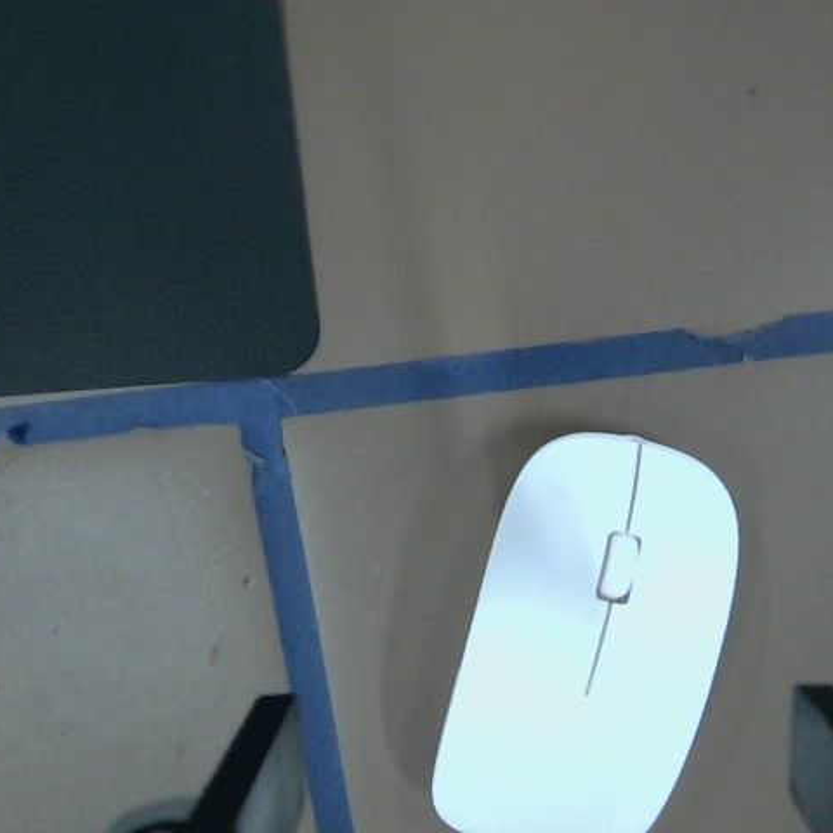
Euclidean distance to the mouse from fingertips (centimeters) = 3
